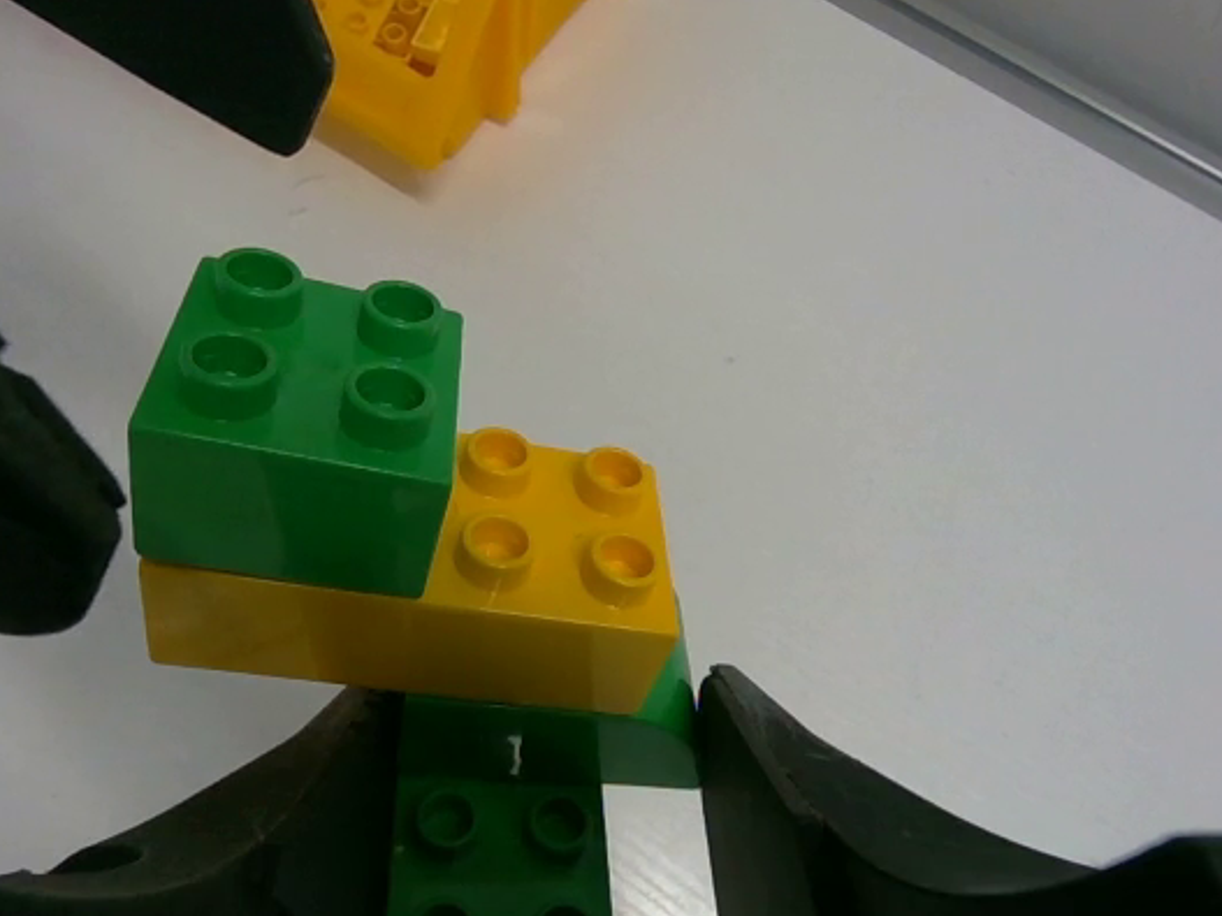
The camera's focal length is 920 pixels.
the on-screen vertical direction for getting the yellow lego located at 546,608 to the blocky green lego located at 293,423 is up
Relative to the yellow lego located at 546,608, the blocky green lego located at 293,423 is on the left in the image.
